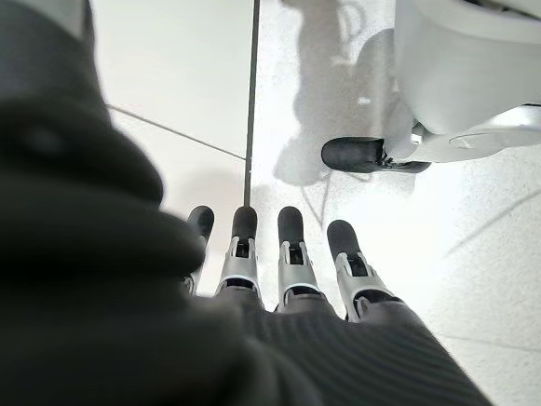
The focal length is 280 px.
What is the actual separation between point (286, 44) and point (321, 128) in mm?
188

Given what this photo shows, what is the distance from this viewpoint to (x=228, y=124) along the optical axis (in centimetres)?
44.0

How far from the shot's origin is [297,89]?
566 mm

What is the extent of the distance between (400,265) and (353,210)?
0.411 feet

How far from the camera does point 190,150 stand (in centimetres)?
34.2

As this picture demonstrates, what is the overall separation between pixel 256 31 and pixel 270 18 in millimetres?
54

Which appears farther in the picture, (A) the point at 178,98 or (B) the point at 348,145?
(B) the point at 348,145

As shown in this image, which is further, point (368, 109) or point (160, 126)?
point (368, 109)

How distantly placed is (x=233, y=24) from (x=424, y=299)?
0.561 meters

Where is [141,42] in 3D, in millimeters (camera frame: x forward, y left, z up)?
(257, 124, 154)

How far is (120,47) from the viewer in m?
0.235

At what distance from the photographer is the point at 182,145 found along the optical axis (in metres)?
0.325

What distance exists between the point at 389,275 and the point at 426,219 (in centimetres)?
11.6

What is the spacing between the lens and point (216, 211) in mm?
414

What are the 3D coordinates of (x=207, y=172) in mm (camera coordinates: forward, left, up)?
(386, 90, 43)

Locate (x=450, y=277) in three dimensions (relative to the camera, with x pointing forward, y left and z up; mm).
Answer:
(501, -302, -126)

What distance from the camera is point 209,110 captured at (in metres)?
0.381

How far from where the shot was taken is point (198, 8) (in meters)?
0.349

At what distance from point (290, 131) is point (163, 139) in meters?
0.324

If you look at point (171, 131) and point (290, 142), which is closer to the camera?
point (171, 131)

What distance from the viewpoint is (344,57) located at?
0.548 metres
